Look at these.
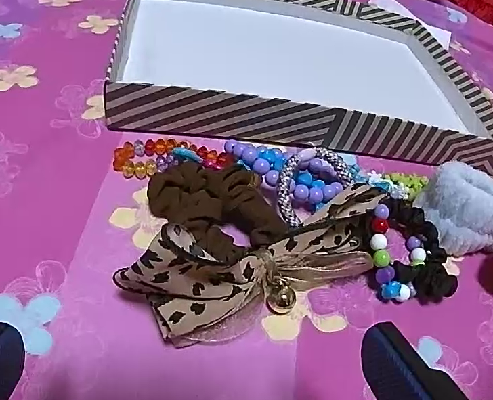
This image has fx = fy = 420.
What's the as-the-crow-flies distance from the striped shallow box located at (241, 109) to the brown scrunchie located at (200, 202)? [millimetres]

80 mm

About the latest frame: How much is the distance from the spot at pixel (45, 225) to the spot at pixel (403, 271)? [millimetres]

195 mm

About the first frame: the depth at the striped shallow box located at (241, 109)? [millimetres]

254 mm

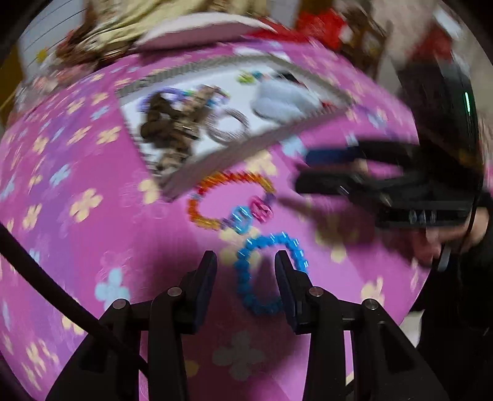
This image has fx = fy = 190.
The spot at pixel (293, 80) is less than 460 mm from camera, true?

yes

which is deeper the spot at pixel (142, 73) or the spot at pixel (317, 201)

the spot at pixel (142, 73)

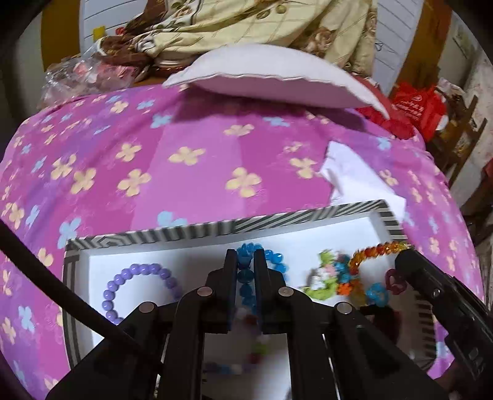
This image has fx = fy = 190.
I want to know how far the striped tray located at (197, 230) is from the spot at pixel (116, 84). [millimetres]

587 mm

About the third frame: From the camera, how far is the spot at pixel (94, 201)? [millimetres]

167 mm

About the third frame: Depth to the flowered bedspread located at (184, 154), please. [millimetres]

226 mm

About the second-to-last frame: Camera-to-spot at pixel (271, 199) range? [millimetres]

176 mm

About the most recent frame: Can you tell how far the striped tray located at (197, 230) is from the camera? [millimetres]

136 mm

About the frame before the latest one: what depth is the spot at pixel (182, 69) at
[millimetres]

251 mm

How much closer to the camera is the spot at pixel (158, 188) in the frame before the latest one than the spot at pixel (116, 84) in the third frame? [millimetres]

217 mm

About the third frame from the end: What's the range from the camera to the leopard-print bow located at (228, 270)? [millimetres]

175 mm

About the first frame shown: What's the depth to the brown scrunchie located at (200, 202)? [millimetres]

203 mm

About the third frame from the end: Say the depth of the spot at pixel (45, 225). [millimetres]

201 mm

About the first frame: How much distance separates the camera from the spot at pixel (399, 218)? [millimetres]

244 mm

